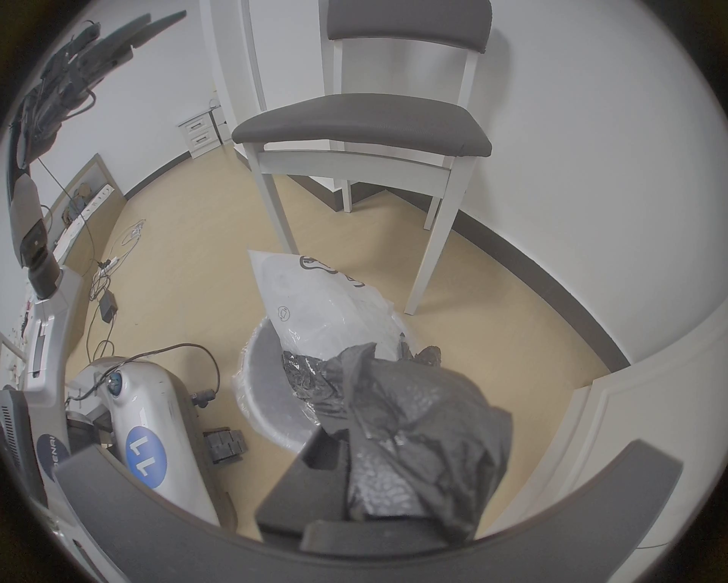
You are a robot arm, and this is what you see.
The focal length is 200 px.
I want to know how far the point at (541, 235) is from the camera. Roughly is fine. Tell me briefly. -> Around 463 millimeters.
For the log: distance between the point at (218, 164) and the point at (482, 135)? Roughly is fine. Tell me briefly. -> It comes to 1975 millimeters.
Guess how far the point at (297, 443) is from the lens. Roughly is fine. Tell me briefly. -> It's 185 millimeters away.
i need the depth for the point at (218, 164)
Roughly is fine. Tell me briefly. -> Around 1249 millimeters.
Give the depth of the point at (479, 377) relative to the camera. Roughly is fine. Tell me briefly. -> Somewhere near 436 millimeters.
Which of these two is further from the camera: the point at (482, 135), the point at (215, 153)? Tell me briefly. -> The point at (215, 153) is farther.
